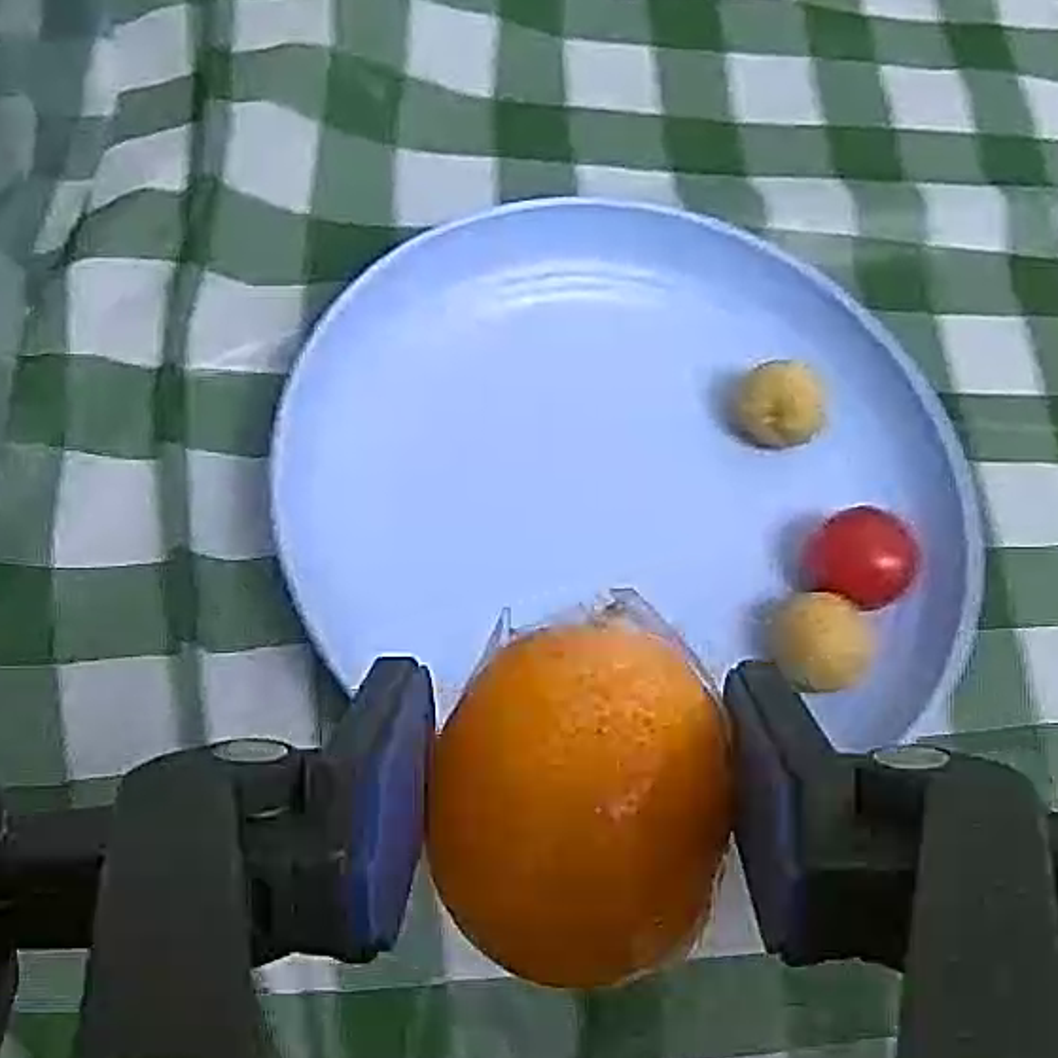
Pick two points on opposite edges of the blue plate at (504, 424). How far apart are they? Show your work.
True size: about 19.8 cm
Edge pixels: (275, 429), (975, 499)
Size in pixels = sqrt((975 - 275)^2 + (499 - 429)^2) = 703 px
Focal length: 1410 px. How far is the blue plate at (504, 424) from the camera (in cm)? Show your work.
Depth = focal length * true size / size in pixels = 1410 * 19.8 / 703 = 39.7 cm
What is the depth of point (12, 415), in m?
0.347
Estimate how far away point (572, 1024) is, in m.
0.317
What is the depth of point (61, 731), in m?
0.325
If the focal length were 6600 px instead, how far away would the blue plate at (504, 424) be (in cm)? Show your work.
Depth = focal length * true size / size in pixels = 6600 * 19.8 / 703 = 185.9 cm
